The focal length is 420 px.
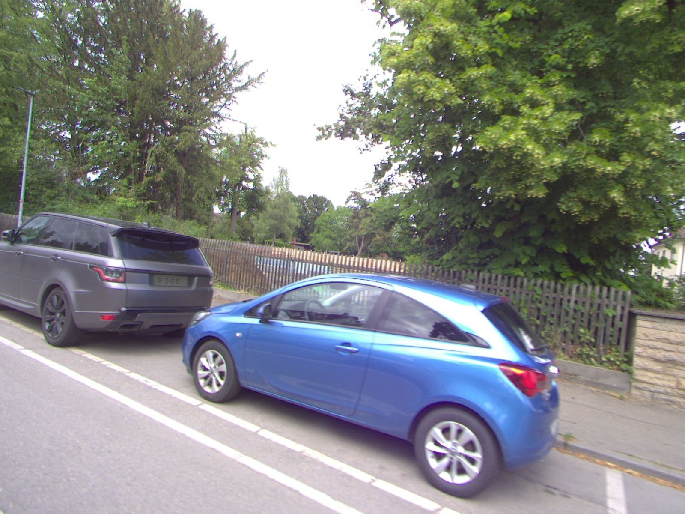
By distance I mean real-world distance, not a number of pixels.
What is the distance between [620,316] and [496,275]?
6.35 feet

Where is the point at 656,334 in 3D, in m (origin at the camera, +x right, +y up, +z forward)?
(4.37, -1.04, 5.70)

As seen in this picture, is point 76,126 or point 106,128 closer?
point 106,128

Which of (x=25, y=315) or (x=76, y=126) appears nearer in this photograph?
(x=25, y=315)

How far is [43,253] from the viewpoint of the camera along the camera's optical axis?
19.8ft

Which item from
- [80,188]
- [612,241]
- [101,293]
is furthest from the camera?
[80,188]

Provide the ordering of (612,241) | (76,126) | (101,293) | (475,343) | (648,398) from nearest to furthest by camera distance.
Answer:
(475,343) < (101,293) < (648,398) < (612,241) < (76,126)

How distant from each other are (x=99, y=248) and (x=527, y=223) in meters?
6.72

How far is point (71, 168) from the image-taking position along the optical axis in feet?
57.5

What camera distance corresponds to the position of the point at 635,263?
22.1 ft

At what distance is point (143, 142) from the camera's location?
71.4 feet

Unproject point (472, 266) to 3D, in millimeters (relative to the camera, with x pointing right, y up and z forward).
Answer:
(2365, -169, 7590)

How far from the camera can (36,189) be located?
18.2 metres

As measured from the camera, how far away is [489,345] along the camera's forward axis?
3.02 meters

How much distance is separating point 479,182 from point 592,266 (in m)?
2.48

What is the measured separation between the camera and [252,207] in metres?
60.5

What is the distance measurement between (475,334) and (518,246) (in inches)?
189

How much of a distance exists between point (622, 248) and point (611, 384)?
90.4 inches

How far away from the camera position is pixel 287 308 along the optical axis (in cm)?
422

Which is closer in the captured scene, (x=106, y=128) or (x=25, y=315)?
(x=25, y=315)

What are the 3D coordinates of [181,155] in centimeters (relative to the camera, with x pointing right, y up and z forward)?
(-775, 469, 2078)

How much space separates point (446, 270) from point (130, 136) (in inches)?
732

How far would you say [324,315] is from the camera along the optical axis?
14.5ft
